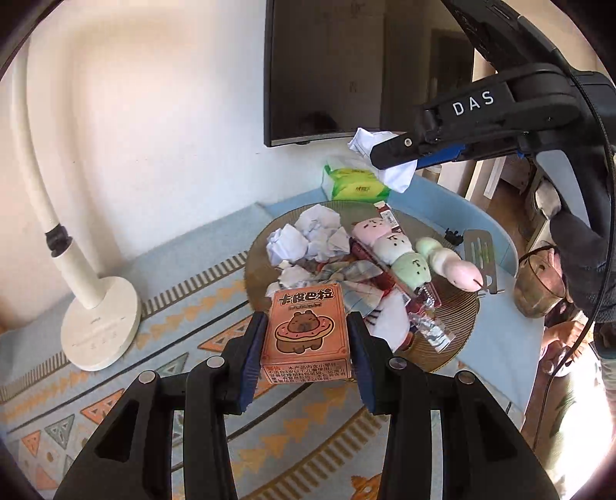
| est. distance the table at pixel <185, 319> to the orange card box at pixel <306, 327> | 22 cm |
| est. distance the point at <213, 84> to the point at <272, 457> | 47 cm |
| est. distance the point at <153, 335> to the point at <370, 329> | 25 cm |
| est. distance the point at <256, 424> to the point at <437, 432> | 19 cm |
